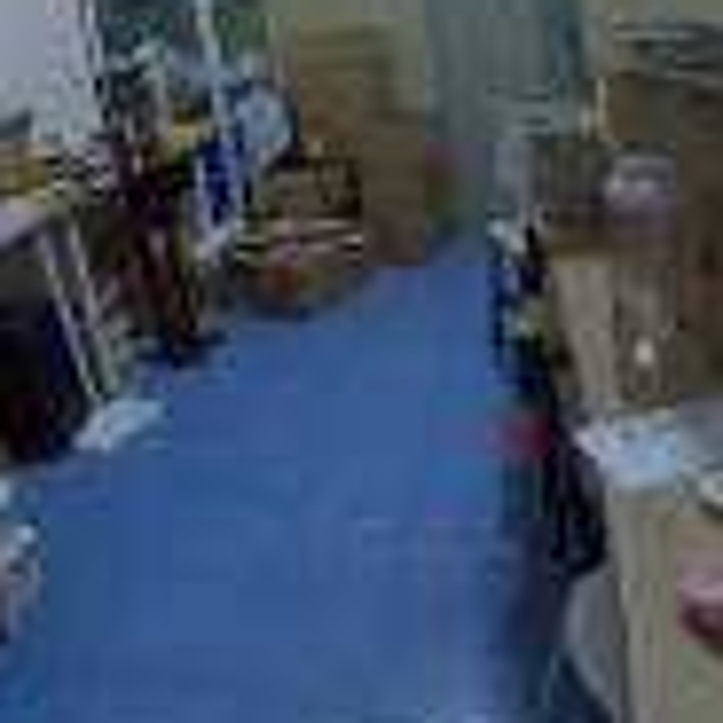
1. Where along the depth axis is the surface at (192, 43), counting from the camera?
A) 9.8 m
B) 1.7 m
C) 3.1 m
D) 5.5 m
C
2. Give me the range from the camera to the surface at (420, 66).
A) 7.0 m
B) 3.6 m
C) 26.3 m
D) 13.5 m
B
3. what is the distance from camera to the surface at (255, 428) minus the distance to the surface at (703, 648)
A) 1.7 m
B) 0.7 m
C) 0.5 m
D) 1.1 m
A
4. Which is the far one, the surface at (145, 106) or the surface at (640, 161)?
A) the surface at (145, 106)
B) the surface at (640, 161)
A
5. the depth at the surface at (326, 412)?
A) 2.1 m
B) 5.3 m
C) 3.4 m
A
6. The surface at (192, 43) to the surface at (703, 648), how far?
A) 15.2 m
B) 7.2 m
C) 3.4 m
C
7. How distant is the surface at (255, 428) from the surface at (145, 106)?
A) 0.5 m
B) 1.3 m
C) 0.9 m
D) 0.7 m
B
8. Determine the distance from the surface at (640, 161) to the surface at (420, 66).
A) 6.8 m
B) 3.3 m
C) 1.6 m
B
